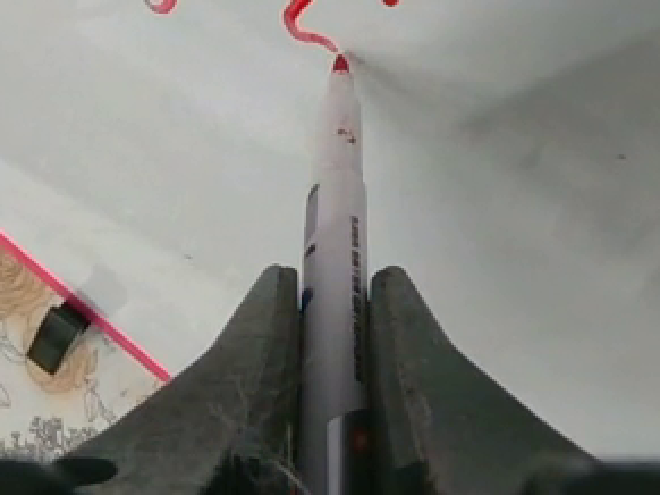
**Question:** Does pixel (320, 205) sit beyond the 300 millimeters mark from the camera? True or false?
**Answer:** False

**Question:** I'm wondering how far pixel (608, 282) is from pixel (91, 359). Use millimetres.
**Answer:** I get 249 millimeters.

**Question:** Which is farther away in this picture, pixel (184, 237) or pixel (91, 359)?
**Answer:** Pixel (91, 359).

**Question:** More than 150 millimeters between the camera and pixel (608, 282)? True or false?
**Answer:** True

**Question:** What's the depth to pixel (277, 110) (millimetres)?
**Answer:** It's 217 millimeters away.

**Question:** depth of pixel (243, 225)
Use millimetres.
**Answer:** Roughly 260 millimeters from the viewpoint.

